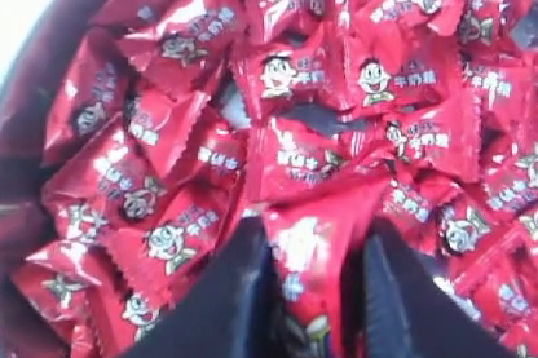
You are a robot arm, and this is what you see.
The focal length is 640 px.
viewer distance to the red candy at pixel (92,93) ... 7.9 inches
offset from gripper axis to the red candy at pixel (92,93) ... Left 2.7 inches / up 0.1 inches
